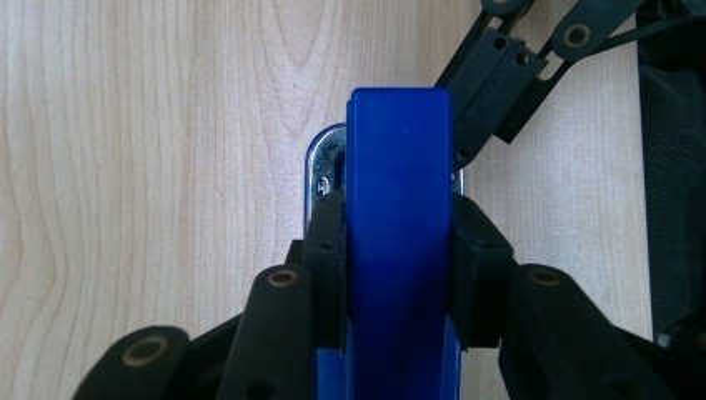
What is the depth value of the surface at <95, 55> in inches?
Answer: Close to 5.7 inches.
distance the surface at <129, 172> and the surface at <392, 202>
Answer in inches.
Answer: Estimated: 4.7 inches.
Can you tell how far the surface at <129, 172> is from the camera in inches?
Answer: Looks like 5.6 inches.
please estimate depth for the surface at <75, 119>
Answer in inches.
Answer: The surface at <75, 119> sits about 5.6 inches away.
